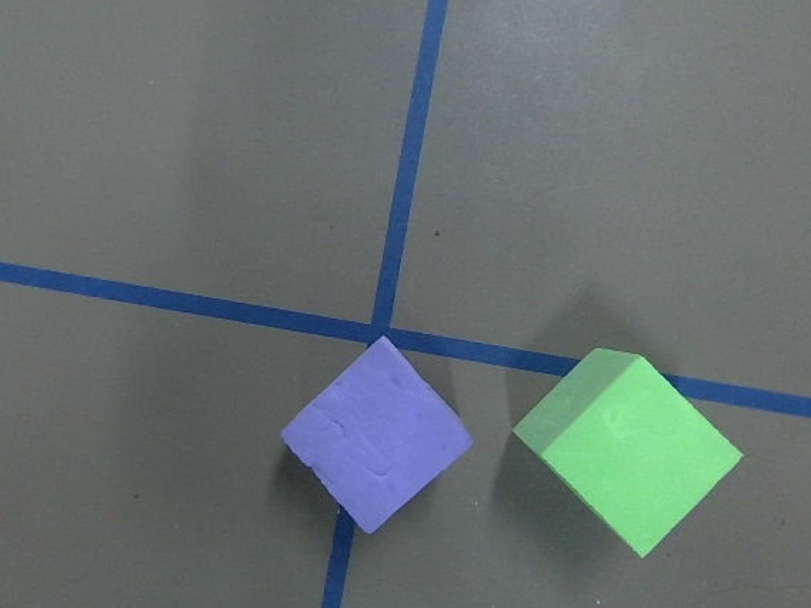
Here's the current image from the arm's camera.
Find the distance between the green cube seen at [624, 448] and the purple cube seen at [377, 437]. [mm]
103
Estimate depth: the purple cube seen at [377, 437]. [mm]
281
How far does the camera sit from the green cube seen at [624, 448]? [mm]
274
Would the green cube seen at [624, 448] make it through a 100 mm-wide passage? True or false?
true
